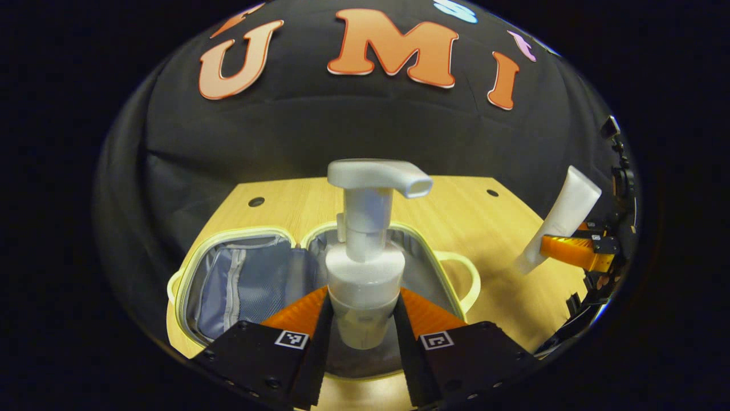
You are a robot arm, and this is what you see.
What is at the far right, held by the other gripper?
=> It is a white squeeze tube.
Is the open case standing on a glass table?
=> No, it is on a wooden-looking surface.
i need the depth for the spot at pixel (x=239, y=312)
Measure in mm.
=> around 201mm
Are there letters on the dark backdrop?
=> Yes, there are colorful letters on it.
